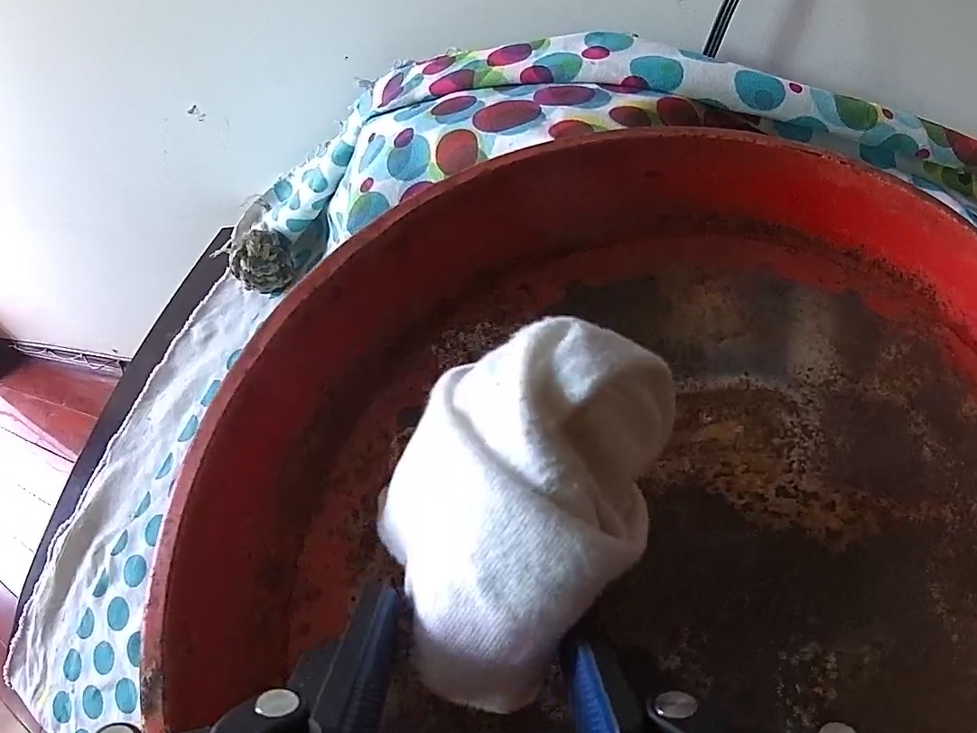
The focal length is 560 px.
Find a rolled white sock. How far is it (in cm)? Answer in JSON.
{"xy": [528, 486], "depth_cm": 10.4}
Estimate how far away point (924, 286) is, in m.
0.164
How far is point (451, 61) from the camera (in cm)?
24.9
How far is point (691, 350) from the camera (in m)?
0.173
